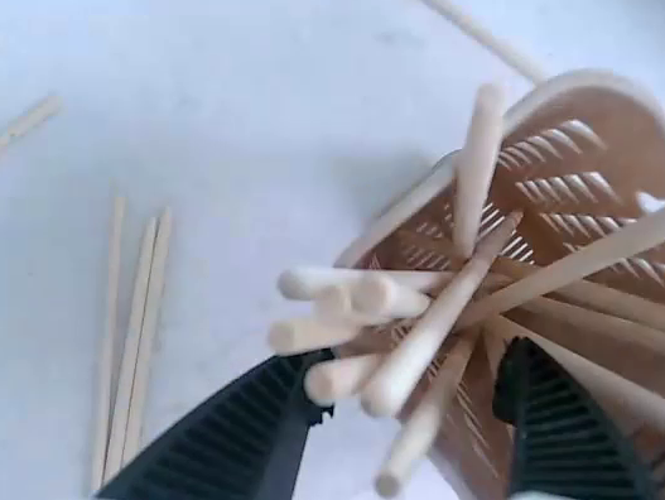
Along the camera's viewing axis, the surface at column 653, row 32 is 32.3 cm out.
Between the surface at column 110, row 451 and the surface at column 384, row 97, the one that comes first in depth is the surface at column 110, row 451.
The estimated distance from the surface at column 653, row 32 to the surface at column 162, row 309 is 30.9 cm.
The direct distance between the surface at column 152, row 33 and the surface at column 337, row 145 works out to 9.5 cm.
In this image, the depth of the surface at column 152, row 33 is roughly 26.0 cm.
